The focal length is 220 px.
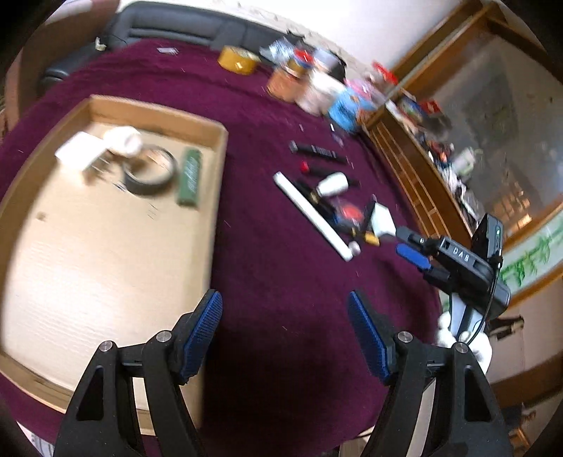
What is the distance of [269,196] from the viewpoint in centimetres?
26.9

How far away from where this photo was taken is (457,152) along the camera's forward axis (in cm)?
89.4

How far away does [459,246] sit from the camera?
17.1 centimetres

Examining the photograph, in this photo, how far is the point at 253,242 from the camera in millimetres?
225

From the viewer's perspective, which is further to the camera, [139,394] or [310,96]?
[310,96]

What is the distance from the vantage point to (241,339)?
0.556 feet

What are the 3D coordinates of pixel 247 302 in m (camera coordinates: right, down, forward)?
(-0.032, 0.059, 0.189)

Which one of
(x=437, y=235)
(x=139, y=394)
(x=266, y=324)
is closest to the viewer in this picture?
(x=139, y=394)

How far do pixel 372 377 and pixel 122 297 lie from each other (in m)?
0.283

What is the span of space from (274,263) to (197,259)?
8.5 cm

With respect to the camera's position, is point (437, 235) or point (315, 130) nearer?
point (315, 130)

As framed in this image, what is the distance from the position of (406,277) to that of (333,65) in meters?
0.596

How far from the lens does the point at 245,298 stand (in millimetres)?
190

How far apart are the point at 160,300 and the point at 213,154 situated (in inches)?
7.26

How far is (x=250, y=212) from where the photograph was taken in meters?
0.241

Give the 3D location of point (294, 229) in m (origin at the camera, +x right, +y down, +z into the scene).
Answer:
(0.015, -0.010, 0.263)

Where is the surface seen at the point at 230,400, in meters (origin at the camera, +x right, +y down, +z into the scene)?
(-0.043, 0.134, 0.136)

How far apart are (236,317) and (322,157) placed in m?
0.325

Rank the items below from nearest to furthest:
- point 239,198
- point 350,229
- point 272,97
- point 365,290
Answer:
point 239,198 < point 365,290 < point 350,229 < point 272,97

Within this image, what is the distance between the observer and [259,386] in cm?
15.4

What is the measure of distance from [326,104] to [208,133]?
1.275 ft

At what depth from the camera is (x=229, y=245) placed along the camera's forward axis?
0.208 meters
